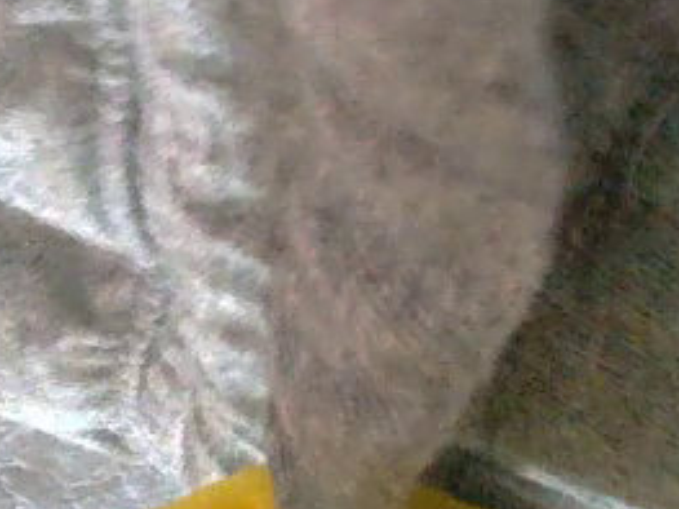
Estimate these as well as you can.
the spot at 478,241 camera distance (inches) = 4
farthest of the spot at 349,427 and the spot at 58,187 = spot at 58,187
the spot at 228,236 to the spot at 422,102 straight line (inches) = 1
viewer distance to the spot at 548,344 (inches) = 4
